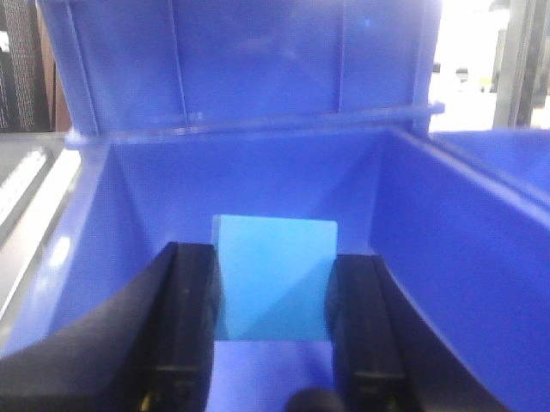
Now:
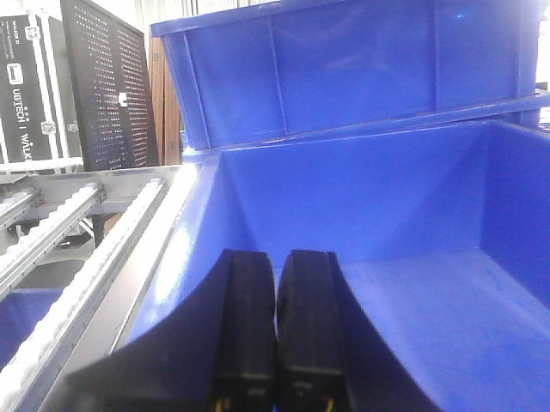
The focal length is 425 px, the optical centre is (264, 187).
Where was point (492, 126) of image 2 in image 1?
[388, 133]
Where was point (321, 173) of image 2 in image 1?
[222, 169]
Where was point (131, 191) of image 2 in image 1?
[8, 161]
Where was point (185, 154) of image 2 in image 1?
[68, 138]
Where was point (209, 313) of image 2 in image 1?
on the gripper
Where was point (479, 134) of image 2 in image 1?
[376, 138]
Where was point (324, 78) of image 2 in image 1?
[229, 68]
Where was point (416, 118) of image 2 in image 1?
[319, 118]
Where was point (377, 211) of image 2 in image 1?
[277, 208]
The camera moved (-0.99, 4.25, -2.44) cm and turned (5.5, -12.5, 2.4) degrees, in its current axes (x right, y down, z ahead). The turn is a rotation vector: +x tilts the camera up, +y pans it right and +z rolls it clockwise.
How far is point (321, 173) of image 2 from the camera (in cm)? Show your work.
In image 1: (222, 169)
Lens distortion: small
With the camera's turn undone = (222, 169) rotated by (-5.5, 12.5, -2.4) degrees = (315, 210)
Shift in y = 210 - 173 = 37 px
Pixels from centre = 210 - 187 = 23 px
Depth = (focal length × move down - pixels from centre × move ahead) / shift = (425 × 4.25 - 23 × (-2.44)) / 37 = (1806.25 - (-56.12)) / 37 = 1862.37 / 37 = 50.3 cm
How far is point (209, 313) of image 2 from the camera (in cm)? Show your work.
In image 1: it moves with the camera, so can't triangulate
Depth by eye ≈ 8.7 cm
